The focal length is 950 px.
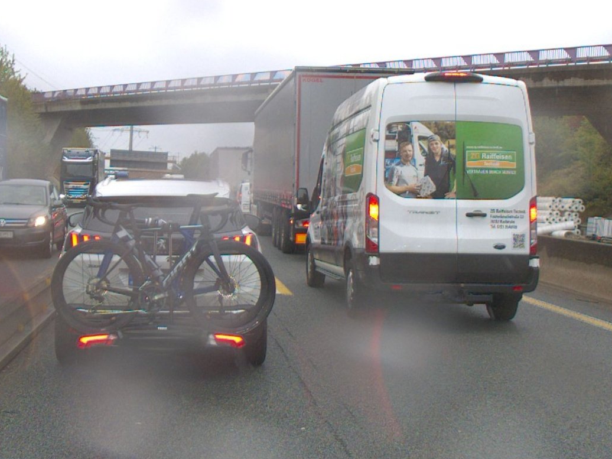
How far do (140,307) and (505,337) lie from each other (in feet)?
16.0

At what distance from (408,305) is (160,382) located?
4.30 metres

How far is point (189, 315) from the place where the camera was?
7.01m

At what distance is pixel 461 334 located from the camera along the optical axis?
10567mm

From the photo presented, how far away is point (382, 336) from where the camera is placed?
1033 centimetres

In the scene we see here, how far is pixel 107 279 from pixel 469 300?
15.8 feet

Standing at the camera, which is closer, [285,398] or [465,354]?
[285,398]

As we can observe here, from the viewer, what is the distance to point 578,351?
9.80 metres

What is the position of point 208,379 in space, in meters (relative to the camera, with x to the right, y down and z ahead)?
(-0.70, 1.02, 6.84)

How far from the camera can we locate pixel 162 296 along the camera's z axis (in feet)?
22.6

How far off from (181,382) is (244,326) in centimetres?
59

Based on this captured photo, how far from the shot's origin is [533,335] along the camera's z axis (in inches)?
415

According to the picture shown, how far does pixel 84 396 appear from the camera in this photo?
262 inches

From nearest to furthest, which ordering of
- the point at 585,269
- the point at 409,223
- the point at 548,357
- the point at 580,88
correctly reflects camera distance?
the point at 548,357 < the point at 409,223 < the point at 585,269 < the point at 580,88

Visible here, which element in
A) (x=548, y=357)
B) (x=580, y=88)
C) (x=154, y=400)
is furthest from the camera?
(x=580, y=88)

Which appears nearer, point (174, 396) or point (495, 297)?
point (174, 396)

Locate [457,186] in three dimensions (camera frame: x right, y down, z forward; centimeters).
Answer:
(165, -45, 1065)

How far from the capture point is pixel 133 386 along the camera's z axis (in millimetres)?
6736

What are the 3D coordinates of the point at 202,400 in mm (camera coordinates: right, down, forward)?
(-737, 1156, 6785)

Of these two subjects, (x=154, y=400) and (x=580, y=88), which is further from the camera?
(x=580, y=88)

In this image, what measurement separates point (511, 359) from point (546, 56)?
4943 cm

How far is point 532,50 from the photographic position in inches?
2269

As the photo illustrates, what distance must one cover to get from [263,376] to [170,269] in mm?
1038
